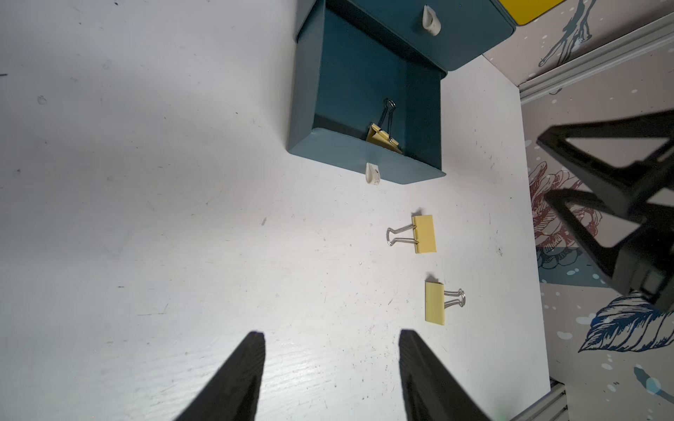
distance left right from fingers to the drawer located at (349, 72)? I need it in millimeters.
Answer:
right 23 mm
With 120 mm more along my pointing direction, would I still be short of the drawer located at (349, 72)?
Answer:
yes
From the end effector's own viewpoint, up or down to point at the drawer located at (349, 72)?
Answer:
up
